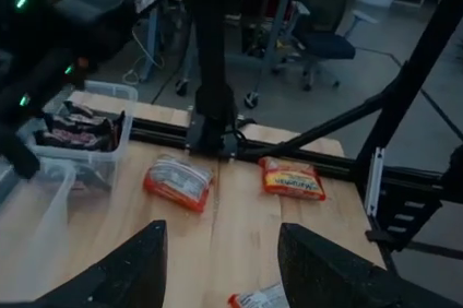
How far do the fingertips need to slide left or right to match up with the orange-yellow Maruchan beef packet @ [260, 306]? right 8.2 cm
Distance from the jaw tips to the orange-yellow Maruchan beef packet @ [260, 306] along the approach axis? 32.0 cm
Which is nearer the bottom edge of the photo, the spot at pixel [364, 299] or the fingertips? the spot at pixel [364, 299]
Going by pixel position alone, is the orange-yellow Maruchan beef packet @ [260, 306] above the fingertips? no
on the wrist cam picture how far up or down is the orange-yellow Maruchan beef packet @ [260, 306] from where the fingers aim down 29.3 cm
